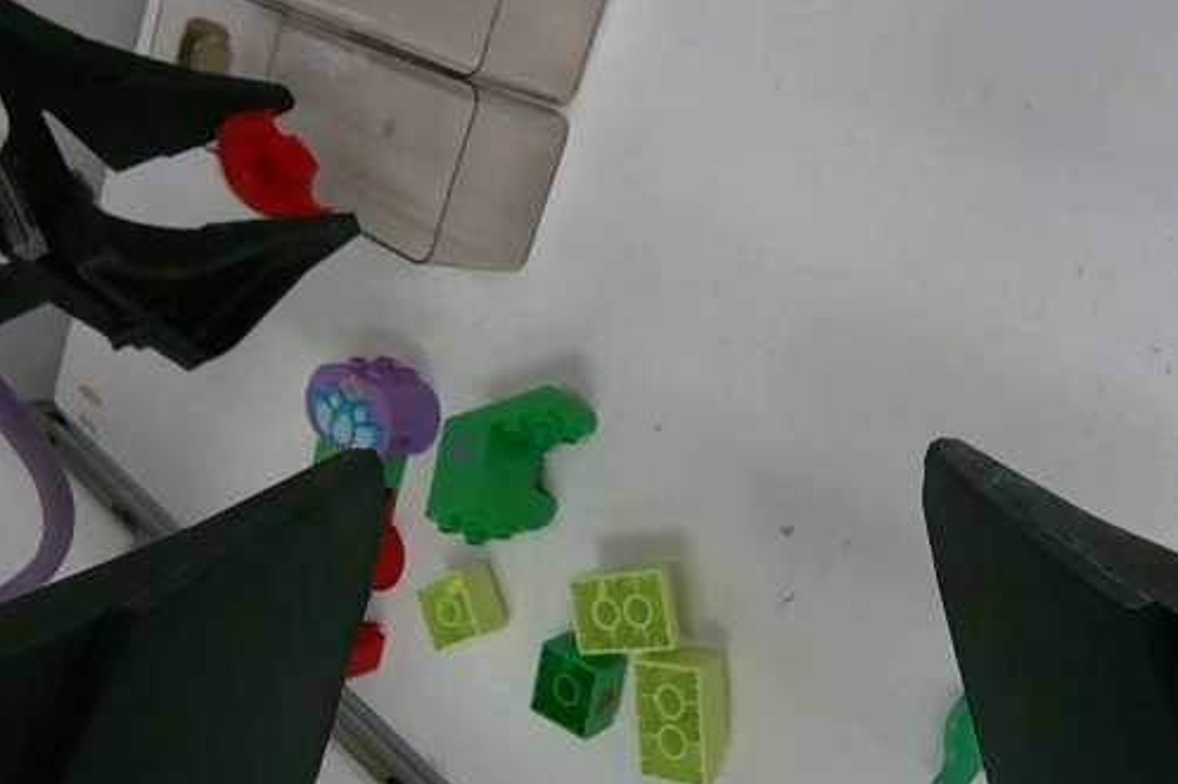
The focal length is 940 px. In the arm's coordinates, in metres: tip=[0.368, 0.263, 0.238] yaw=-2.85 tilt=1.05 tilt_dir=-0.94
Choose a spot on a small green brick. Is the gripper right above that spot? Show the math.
Small green brick: at (624, 609)
Spot straight below the gripper: (977, 437)
Error right in the image ~ -0.137 m
Error up in the image ~ -0.068 m
Image right, in the arm's axes = (cos(yaw), sin(yaw)) = (cos(-2.85), sin(-2.85)) = (-0.958, -0.287)
Image up, in the arm's axes = (-sin(yaw), cos(yaw)) = (0.287, -0.958)
Move = error right * image right + error up * image up = -0.137 * (-0.958, -0.287) + (-0.068) * (0.287, -0.958) = (0.112, 0.104) m
New position = tip + move = (0.368, 0.263) + (0.112, 0.104) = (0.480, 0.367) m
Distance to move = sqrt(0.112**2 + 0.104**2) = 0.153 m
Lined up (within 0.02 m)? 0.153 >= 0.02, so no
